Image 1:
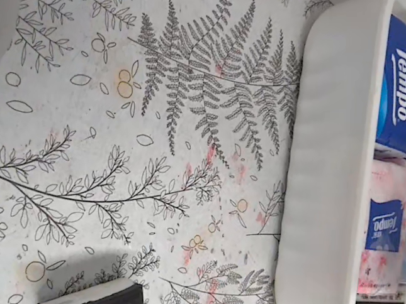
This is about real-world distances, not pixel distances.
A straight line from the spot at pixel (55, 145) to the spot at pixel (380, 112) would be 18.5 cm long.
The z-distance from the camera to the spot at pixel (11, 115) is 17.9 cm.
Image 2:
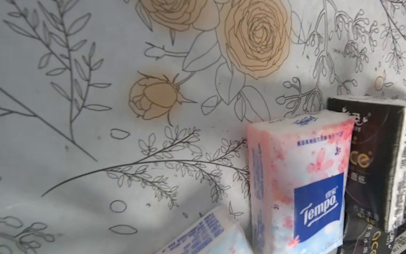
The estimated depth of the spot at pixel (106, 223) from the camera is 11.6 cm.
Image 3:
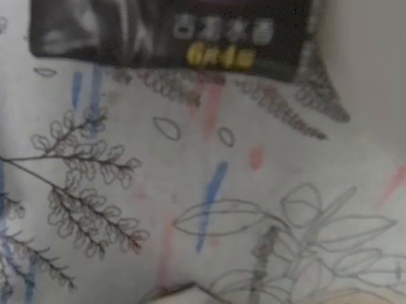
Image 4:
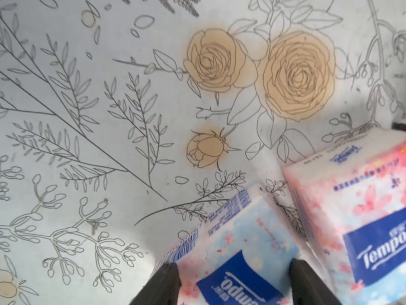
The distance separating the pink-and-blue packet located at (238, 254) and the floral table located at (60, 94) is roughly 10.5 cm.
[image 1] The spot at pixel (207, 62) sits 25.4 cm from the camera.
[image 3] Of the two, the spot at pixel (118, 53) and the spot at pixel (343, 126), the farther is the spot at pixel (343, 126).
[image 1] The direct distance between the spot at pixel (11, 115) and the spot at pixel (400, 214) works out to 22.7 cm.
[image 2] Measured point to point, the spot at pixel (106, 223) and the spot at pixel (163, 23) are 8.3 cm apart.
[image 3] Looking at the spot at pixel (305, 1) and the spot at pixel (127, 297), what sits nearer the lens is the spot at pixel (305, 1).
